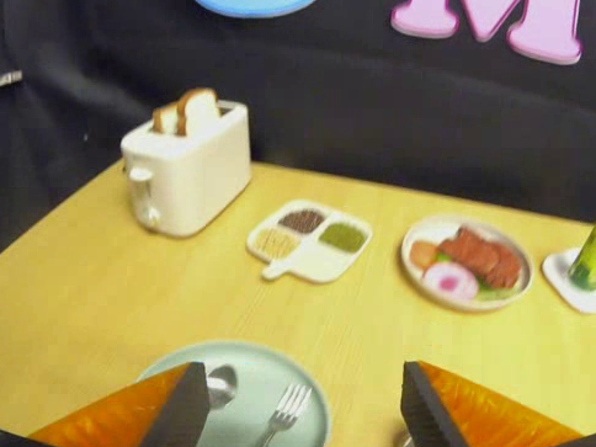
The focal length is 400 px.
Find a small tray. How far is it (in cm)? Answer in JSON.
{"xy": [307, 250], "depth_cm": 57.5}
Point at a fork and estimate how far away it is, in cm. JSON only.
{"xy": [289, 408], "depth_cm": 35.9}
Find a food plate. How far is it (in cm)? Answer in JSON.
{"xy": [443, 278], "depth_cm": 53.1}
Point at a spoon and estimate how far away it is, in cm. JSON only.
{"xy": [219, 379], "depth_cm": 38.3}
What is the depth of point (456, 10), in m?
0.580
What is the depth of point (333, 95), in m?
0.731
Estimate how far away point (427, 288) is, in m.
0.509
